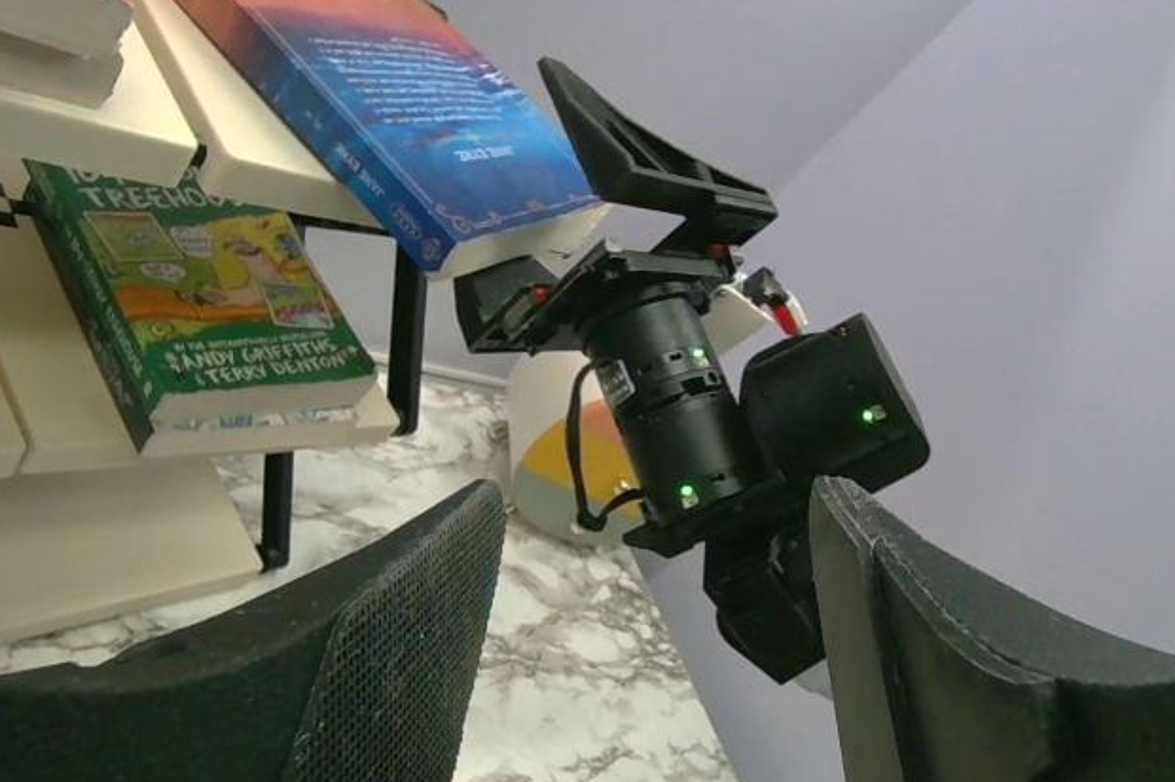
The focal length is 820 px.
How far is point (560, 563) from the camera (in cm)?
99.3
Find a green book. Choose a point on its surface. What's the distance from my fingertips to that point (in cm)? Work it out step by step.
Where the fingertips would meet: at (655, 495), depth ≈ 14.9 cm
Green book: at (222, 336), depth ≈ 46.5 cm
Ahead = object depth - fingertip depth = 46.5 - 14.9 = 31.6 cm
Right of the fingertips ≈ -26.2 cm
Down from the fingertips ≈ -5.1 cm
Straight-line distance = √(ahead² + right² + down²) = √(31.6² + (-26.2)² + (-5.1)²) = 41.4 cm
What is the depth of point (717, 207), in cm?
37.4
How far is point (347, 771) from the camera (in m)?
0.079
